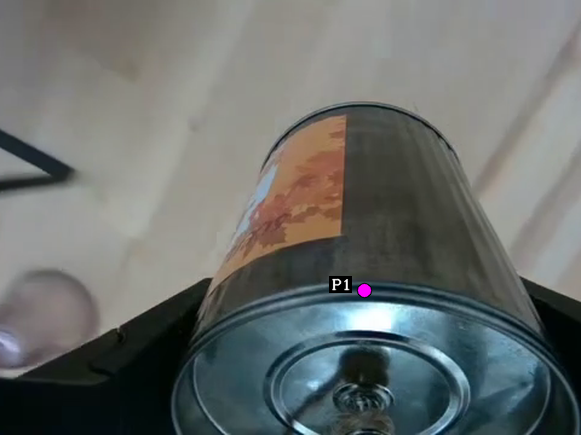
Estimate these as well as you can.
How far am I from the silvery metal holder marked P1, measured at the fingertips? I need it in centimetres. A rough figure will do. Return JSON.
{"estimate_cm": 5}
